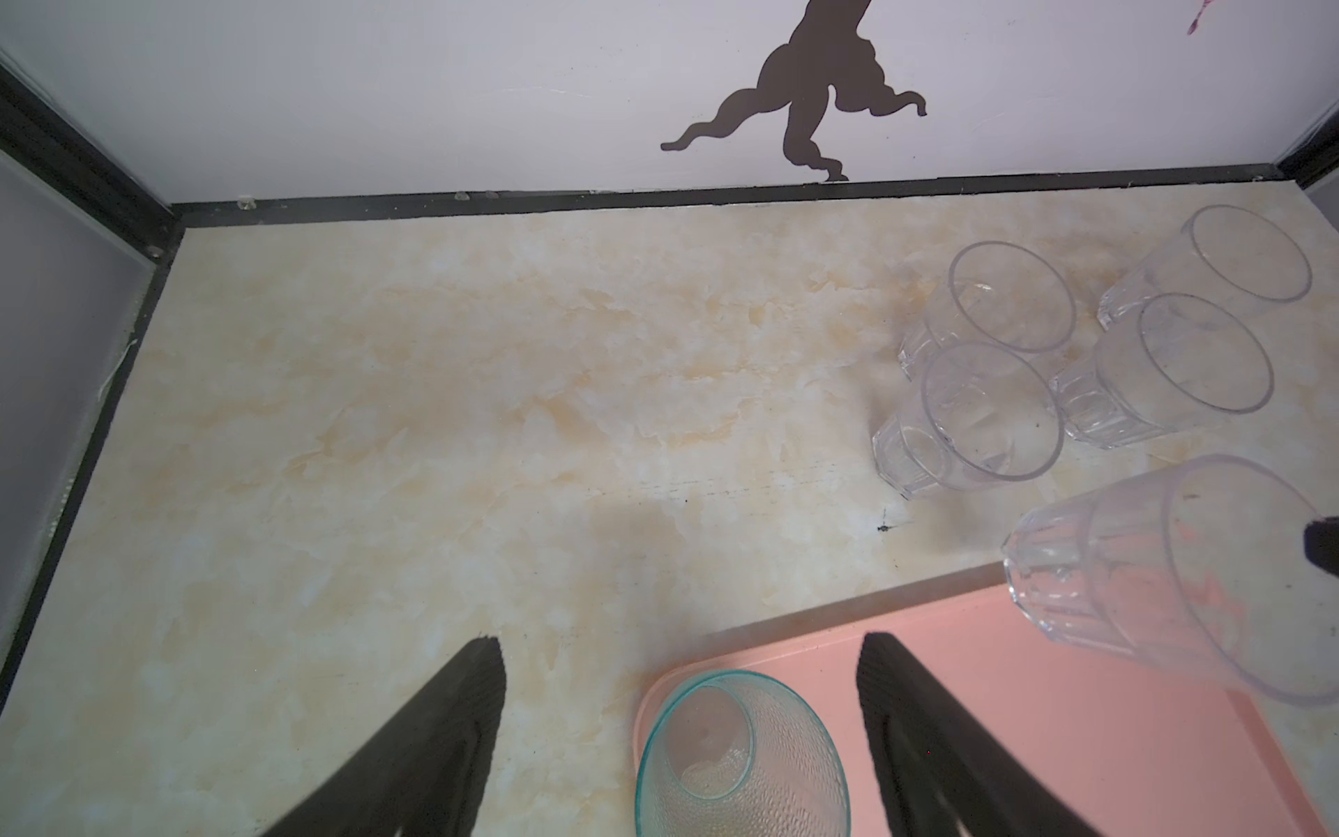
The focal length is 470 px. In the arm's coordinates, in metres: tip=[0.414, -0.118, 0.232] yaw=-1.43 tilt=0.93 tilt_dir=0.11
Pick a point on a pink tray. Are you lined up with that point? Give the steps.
Pink tray: at (1160, 754)
Spot straight below the gripper: (657, 657)
Offset right in the image ≈ 0.306 m
Offset up in the image ≈ -0.052 m
Image right, in the arm's axes = (cos(yaw), sin(yaw)) = (cos(-1.43), sin(-1.43)) = (0.140, -0.990)
Image up, in the arm's axes = (-sin(yaw), cos(yaw)) = (0.990, 0.140)
Move = offset right × image right + offset up × image up = 0.306 × (0.140, -0.990) + (-0.052) × (0.990, 0.140) = (-0.009, -0.310) m
Target = tip + move = (0.414, -0.118) + (-0.009, -0.310) = (0.405, -0.428) m
Distance to move = √((-0.009)² + (-0.310)²) = 0.310 m
Lined up (within 0.02 m)? 0.310 ≥ 0.02, so no
